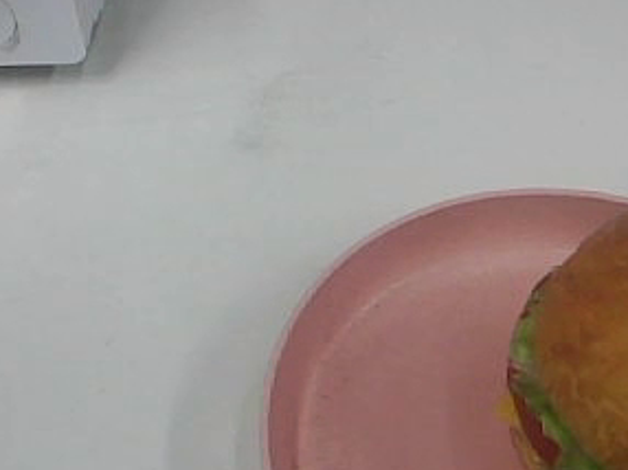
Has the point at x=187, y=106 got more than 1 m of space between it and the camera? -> no
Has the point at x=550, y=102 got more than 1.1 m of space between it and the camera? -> no
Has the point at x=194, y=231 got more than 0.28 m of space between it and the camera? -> yes
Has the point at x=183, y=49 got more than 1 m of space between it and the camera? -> no
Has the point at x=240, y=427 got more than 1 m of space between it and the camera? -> no
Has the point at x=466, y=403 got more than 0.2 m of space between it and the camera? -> yes
